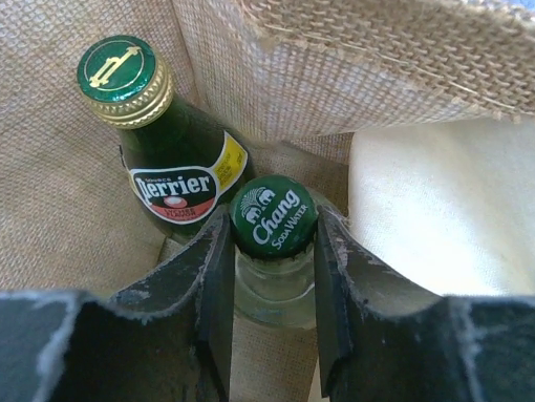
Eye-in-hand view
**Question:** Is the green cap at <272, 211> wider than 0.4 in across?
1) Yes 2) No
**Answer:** 1

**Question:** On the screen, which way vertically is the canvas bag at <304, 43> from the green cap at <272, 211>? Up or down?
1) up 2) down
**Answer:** 1

